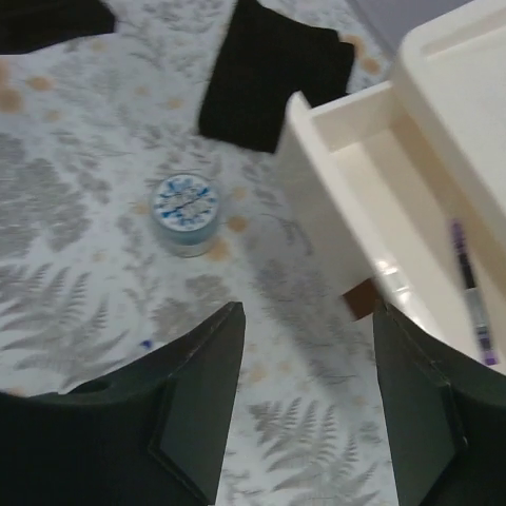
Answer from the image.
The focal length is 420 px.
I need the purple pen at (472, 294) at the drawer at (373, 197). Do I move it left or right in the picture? Left.
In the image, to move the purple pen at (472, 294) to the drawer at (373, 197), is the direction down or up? Up.
